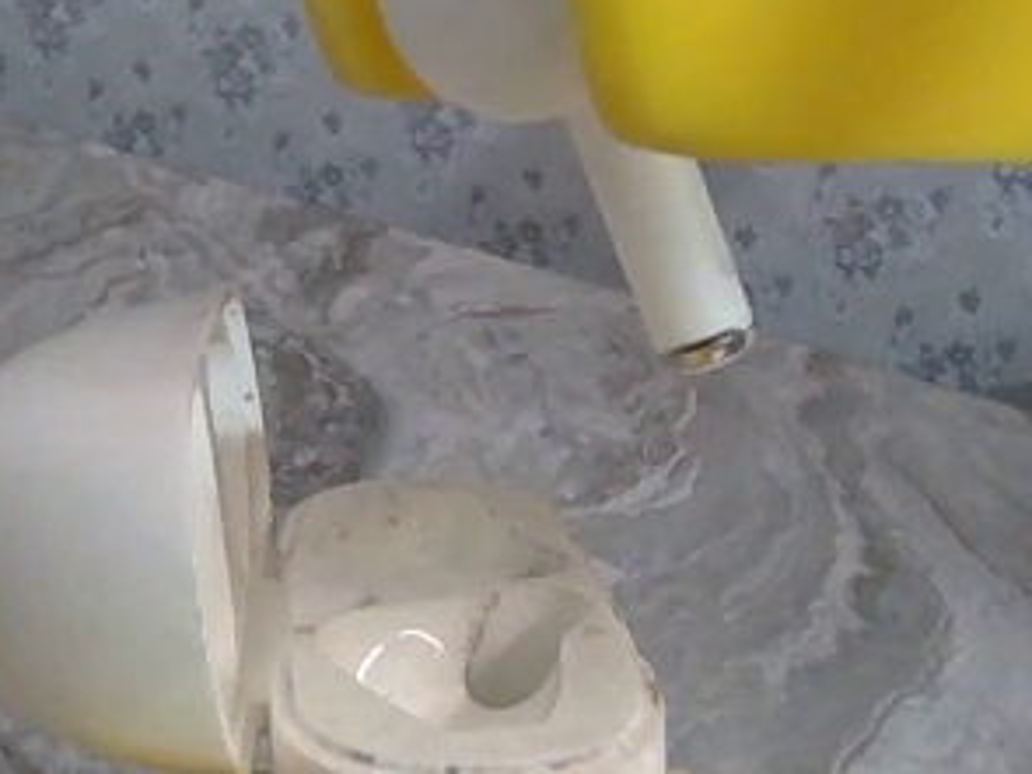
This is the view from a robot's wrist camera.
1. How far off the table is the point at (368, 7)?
10.0 inches.
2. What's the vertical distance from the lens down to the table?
10.8 inches.
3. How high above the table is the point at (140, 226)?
0.0 inches.
